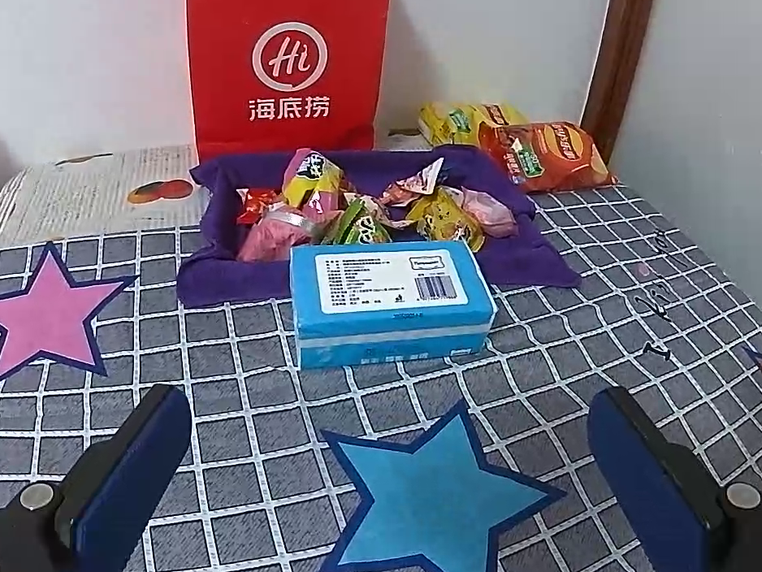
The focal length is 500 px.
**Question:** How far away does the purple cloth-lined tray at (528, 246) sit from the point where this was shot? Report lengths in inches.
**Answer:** 19.9 inches or so.

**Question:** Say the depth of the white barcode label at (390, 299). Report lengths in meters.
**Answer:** 0.380 meters.

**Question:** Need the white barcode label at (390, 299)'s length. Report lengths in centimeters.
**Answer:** 11.3 centimeters end to end.

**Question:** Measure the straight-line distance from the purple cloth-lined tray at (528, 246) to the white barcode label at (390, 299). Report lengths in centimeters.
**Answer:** I get 19.4 centimeters.

